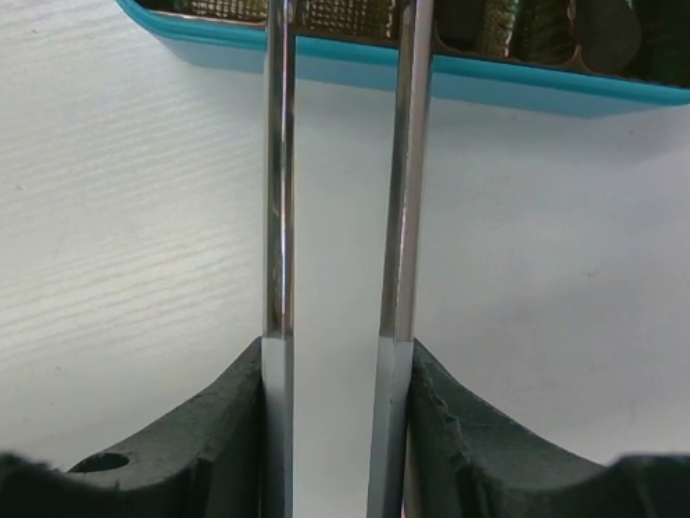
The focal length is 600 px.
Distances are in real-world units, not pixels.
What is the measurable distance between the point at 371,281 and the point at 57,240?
4.63 inches

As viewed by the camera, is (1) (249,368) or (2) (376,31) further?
(2) (376,31)

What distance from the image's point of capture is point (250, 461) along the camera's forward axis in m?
0.10

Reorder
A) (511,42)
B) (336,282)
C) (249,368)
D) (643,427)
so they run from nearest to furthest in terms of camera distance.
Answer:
(249,368), (511,42), (336,282), (643,427)

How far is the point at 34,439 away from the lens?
0.23m

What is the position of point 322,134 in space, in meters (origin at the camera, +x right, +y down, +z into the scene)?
(-0.008, -0.045, 0.221)

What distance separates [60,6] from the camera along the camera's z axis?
0.681ft

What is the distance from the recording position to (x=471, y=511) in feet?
0.20

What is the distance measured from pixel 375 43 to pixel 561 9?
0.204 ft

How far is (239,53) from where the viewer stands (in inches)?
7.58

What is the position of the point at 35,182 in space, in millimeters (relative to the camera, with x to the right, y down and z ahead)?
(-112, -27, 216)

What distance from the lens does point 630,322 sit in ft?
0.80

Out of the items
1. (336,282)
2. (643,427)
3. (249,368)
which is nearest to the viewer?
(249,368)

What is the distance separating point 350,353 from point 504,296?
6.5 centimetres

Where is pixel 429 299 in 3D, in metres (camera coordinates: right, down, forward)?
(0.033, 0.016, 0.235)

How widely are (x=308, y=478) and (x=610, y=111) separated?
0.18m

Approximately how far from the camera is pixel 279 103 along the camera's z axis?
114 mm

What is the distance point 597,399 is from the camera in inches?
9.75

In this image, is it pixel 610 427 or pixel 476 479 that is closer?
pixel 476 479

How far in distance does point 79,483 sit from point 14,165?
206 millimetres

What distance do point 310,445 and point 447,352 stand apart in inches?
2.64

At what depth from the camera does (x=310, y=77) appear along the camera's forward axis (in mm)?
212

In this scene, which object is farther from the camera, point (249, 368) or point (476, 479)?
point (249, 368)
